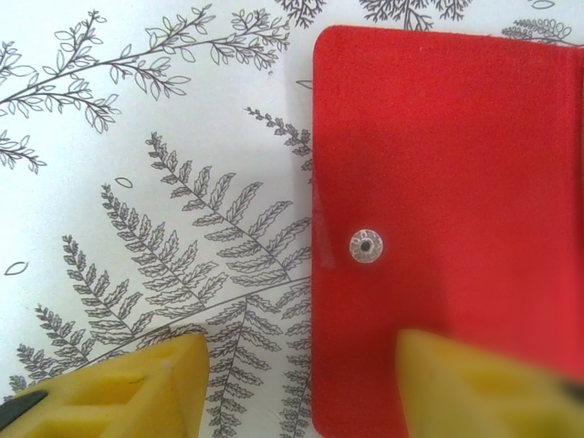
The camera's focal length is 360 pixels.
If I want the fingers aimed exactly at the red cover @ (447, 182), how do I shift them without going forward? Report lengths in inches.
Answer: 1.5 right and 1.5 up
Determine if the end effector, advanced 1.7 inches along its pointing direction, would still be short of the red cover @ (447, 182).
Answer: No
